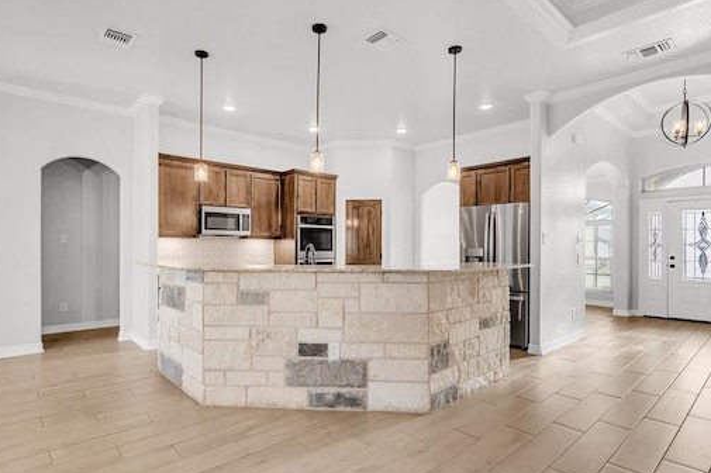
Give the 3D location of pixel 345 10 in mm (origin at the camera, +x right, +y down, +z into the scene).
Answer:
(-86, -1698, 3228)

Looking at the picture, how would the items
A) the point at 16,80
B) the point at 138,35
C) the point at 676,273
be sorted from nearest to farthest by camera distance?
the point at 138,35, the point at 16,80, the point at 676,273

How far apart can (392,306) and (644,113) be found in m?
6.55

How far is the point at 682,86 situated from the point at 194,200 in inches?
272

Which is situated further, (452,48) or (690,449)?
(452,48)

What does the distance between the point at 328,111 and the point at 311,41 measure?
6.26 ft

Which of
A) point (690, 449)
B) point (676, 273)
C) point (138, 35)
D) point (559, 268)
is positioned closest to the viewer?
point (690, 449)

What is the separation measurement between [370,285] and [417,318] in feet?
1.39

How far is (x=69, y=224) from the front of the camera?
232 inches

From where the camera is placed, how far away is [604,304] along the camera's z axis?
9.14 meters

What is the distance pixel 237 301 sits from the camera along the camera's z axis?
308 cm

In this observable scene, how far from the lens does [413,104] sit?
5.41 m

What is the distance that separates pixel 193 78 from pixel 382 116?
2545 mm

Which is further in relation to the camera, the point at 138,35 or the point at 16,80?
the point at 16,80

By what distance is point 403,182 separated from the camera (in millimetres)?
7357

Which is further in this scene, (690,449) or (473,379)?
(473,379)

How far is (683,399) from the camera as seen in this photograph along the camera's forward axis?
344 centimetres

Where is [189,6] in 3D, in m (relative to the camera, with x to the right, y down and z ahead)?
(-1.25, -1.72, 3.12)

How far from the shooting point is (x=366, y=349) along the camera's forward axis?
10.0ft

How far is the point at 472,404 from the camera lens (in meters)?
3.22

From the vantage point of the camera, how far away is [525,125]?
622 centimetres

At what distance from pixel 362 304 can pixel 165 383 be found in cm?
197

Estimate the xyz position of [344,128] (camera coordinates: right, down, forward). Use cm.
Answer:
(-19, -163, 640)
